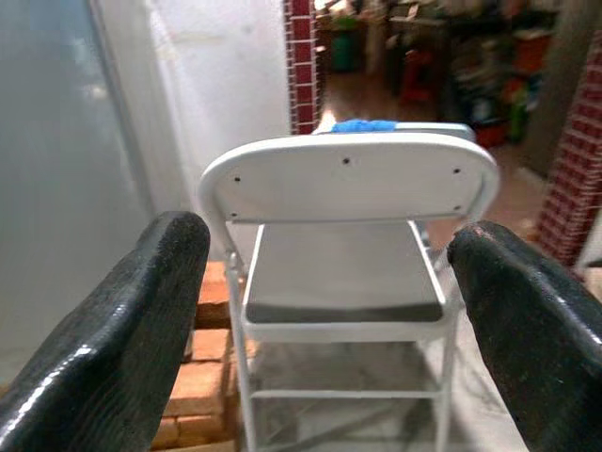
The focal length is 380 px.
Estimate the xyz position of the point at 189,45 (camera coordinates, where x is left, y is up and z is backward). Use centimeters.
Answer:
(25.6, 40.4, -87.8)

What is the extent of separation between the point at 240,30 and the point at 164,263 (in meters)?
0.921

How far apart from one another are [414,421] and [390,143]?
721mm

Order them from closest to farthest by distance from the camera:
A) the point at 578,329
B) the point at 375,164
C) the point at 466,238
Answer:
the point at 578,329 < the point at 466,238 < the point at 375,164

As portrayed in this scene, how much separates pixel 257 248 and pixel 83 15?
1.619 ft

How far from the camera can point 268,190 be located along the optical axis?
21.02 inches

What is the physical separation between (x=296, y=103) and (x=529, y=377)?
0.942 metres

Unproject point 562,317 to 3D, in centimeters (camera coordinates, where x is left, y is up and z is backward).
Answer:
(-4.3, -1.6, -6.3)

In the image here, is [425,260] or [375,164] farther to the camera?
[425,260]

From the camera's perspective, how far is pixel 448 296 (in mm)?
679

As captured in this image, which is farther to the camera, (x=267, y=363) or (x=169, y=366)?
(x=267, y=363)

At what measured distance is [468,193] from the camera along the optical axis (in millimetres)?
522

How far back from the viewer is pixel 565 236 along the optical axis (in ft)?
4.291

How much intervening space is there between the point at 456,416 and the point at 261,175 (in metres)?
0.760

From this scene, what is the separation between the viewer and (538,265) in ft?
0.238

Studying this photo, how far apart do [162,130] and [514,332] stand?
0.893 metres

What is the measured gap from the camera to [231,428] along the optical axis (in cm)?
83.9

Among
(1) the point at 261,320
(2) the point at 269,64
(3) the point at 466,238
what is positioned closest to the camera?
(3) the point at 466,238

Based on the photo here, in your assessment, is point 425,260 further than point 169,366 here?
Yes

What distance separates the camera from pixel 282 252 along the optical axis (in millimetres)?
798

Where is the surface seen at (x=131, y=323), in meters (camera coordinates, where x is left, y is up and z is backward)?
(0.027, -0.016, -0.060)

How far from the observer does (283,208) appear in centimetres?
57.2

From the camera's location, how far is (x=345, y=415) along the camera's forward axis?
2.967ft
